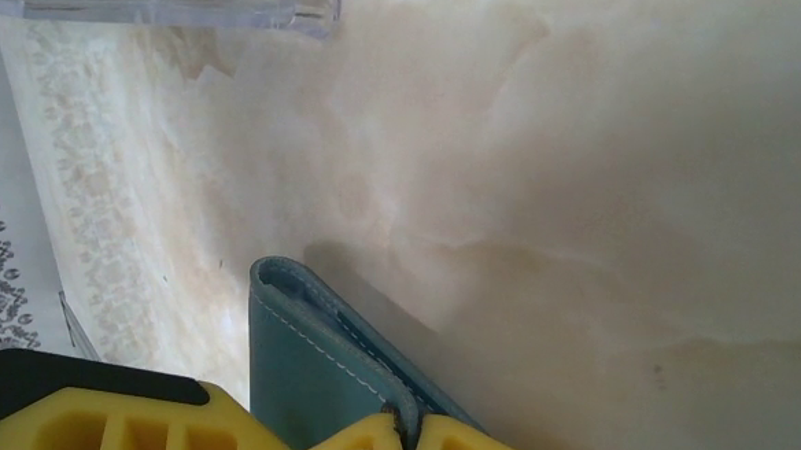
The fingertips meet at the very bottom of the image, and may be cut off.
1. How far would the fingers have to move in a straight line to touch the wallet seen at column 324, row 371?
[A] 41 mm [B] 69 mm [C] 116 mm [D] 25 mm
D
